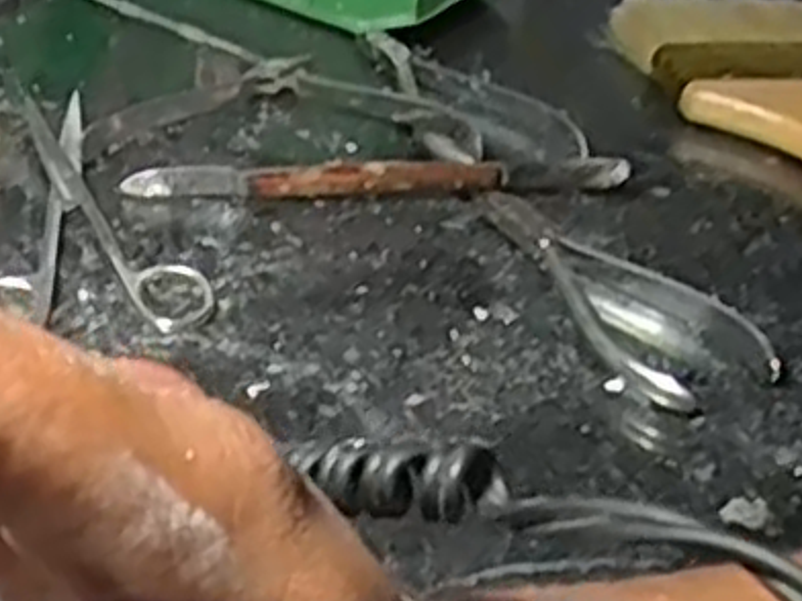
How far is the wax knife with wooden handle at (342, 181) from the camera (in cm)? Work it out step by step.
Edges: (120, 184), (631, 175)
Physical span ≈ 17.7 cm
Span in the image = √((631 − 120)² + (184 − 175)²) = 511 px
Focal length ≈ 1240 px
Depth = focal length × physical span / span in the image = 1240 × 17.7 / 511 = 43.0 cm
